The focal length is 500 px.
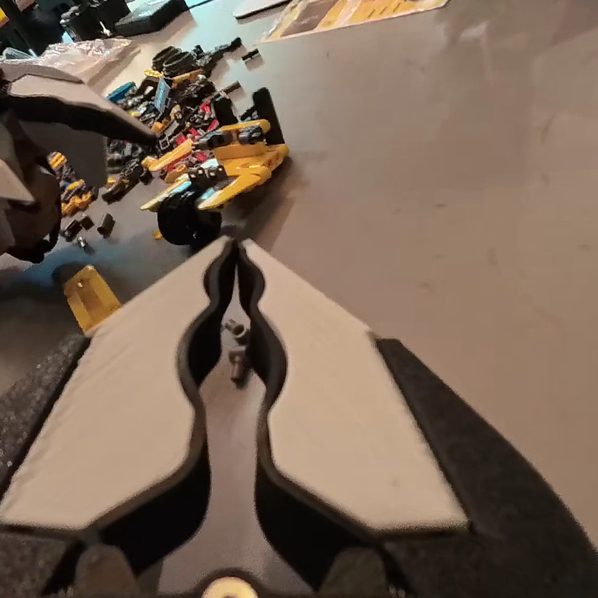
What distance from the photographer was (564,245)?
0.602ft

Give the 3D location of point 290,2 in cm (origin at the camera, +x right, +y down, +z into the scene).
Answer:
(-1.2, -30.4, 50.6)

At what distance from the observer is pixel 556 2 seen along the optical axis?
0.290 metres

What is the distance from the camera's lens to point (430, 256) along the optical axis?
20.4 centimetres

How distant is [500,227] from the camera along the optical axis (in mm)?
200

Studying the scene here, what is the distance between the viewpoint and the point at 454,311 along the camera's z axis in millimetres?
183

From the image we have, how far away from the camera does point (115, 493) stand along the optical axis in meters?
0.065

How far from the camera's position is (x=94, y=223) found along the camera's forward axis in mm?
358

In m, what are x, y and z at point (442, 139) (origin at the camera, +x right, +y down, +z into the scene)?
(0.068, -0.078, 0.251)

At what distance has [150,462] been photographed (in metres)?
0.070

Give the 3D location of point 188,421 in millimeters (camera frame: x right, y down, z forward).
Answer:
(-18, 19, 77)

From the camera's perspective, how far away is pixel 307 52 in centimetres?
39.9
